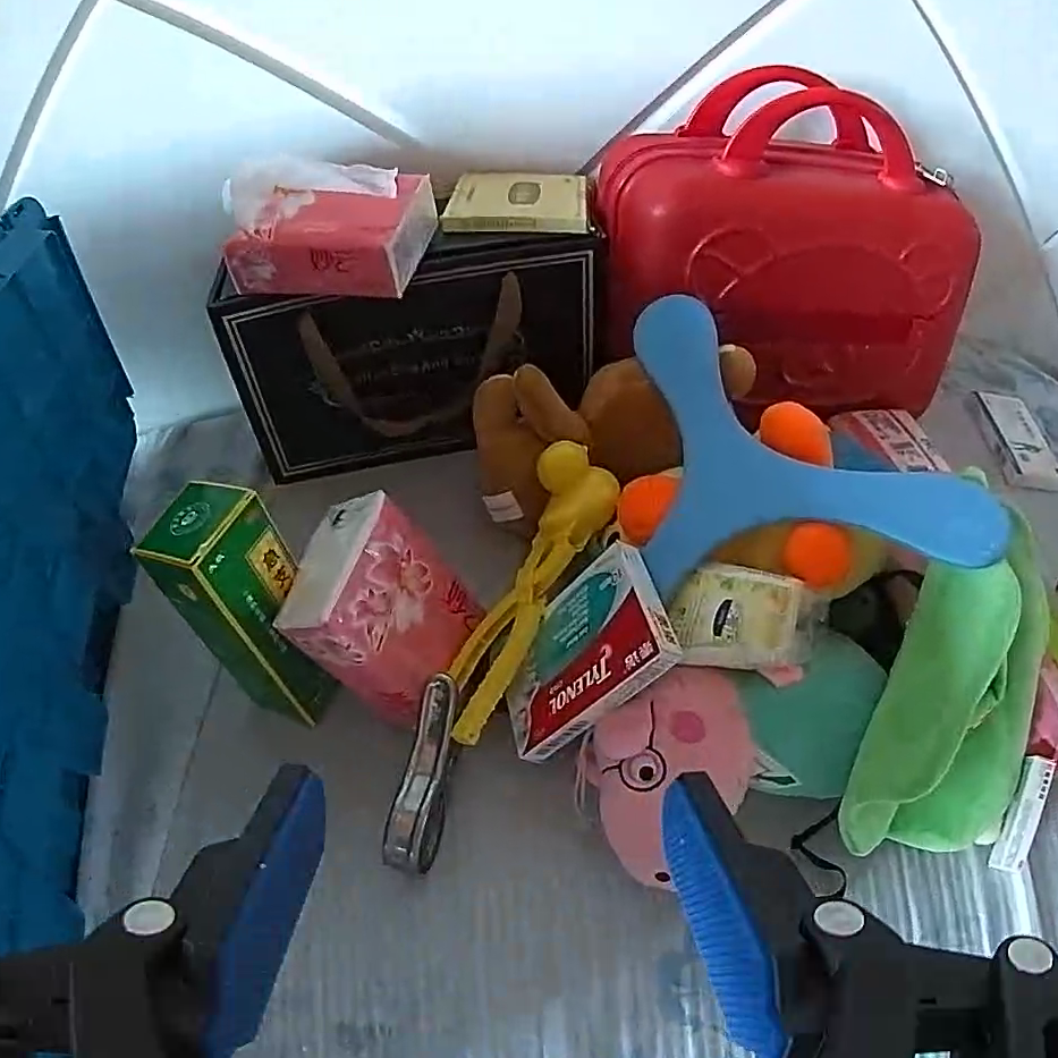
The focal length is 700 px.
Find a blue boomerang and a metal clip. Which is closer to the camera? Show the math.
Blue boomerang: pixel (773, 470), depth: about 33.5 cm
Metal clip: pixel (420, 788), depth: about 36.9 cm
Compare the depths: 33.5 < 36.9
Closer: blue boomerang
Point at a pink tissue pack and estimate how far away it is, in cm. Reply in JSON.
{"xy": [377, 608], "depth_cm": 35.9}
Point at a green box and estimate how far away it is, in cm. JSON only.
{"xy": [233, 595], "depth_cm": 33.8}
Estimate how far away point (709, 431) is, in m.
0.360
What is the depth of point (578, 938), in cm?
34.8
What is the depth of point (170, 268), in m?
0.491
